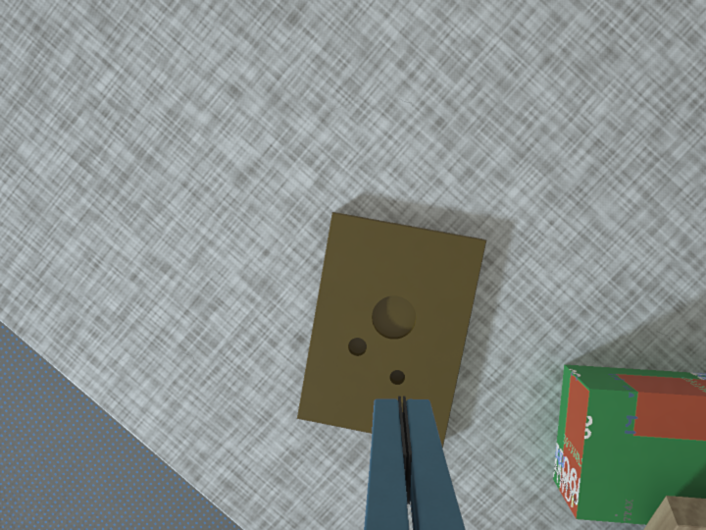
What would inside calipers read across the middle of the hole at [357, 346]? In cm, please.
Around 1 cm
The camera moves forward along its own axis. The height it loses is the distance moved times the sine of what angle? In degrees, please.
Around 82 deg
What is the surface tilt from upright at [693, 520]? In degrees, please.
Around 31 deg
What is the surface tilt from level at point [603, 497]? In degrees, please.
Around 0 deg
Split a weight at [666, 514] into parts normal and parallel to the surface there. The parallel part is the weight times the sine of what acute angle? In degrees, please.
Around 90 deg
